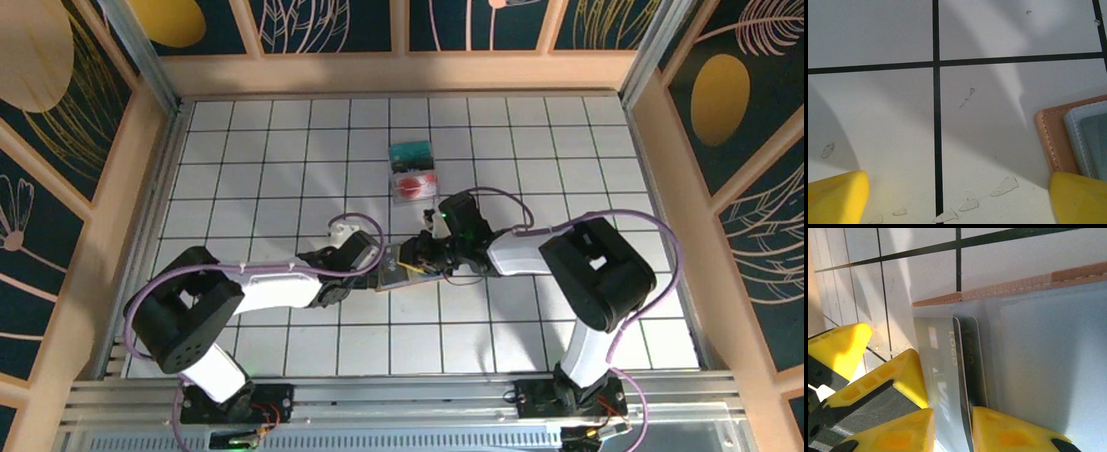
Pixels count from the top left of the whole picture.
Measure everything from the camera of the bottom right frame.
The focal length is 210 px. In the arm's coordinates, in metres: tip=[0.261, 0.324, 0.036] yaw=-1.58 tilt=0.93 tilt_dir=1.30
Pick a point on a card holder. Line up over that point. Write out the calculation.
Card holder: at (1043, 361)
Spot straight below the gripper: (964, 412)
Gap right in the picture ≈ 0.032 m
Gap up in the picture ≈ 0.032 m
Picture right, in the arm's axes = (cos(yaw), sin(yaw)) = (cos(-1.58), sin(-1.58)) = (-0.009, -1.000)
Picture up, in the arm's axes = (-sin(yaw), cos(yaw)) = (1.000, -0.009)
Move = gap right × picture right + gap up × picture up = 0.032 × (-0.009, -1.000) + 0.032 × (1.000, -0.009) = (0.032, -0.032) m
Goal = tip + move = (0.261, 0.324) + (0.032, -0.032) = (0.293, 0.292) m
Distance to move = √(0.032² + (-0.032)²) = 0.045 m
Lined up to begin with (within 0.02 m)? 0.045 ≥ 0.02, so no
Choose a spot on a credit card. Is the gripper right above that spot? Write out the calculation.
Credit card: at (969, 361)
Spot straight below the gripper: (964, 412)
Gap right in the picture ≈ 0.000 m
Gap up in the picture ≈ 0.025 m
Picture right, in the arm's axes = (cos(yaw), sin(yaw)) = (cos(-1.58), sin(-1.58)) = (-0.009, -1.000)
Picture up, in the arm's axes = (-sin(yaw), cos(yaw)) = (1.000, -0.009)
Move = gap right × picture right + gap up × picture up = 0.000 × (-0.009, -1.000) + 0.025 × (1.000, -0.009) = (0.025, 0.000) m
Goal = tip + move = (0.261, 0.324) + (0.025, 0.000) = (0.286, 0.324) m
Distance to move = √(0.025² + 0.000²) = 0.025 m
Lined up (within 0.02 m)? 0.025 ≥ 0.02, so no
